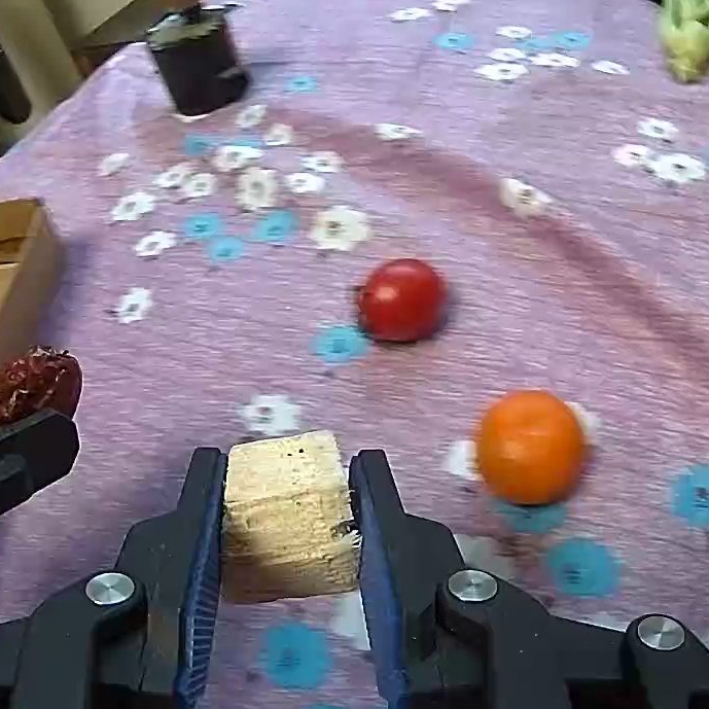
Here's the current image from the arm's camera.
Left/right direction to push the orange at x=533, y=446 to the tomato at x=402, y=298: left.
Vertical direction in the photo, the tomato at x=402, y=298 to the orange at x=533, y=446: down.
